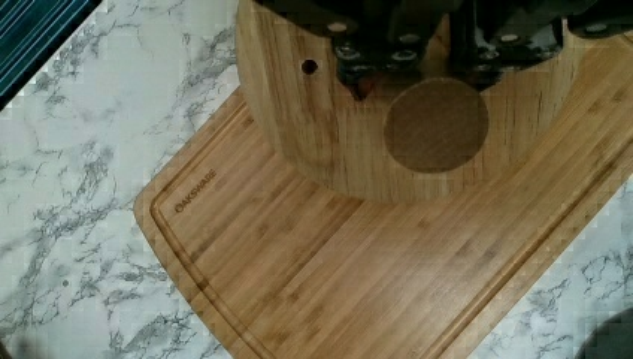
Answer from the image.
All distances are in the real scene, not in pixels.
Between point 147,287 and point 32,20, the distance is 337 mm.
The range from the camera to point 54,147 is 478 mm.
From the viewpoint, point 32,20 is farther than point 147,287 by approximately 94 mm.
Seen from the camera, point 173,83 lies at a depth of 463 mm.
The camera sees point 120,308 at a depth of 426 mm.
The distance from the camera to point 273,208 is 398 mm.
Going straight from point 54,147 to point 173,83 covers 144 mm.
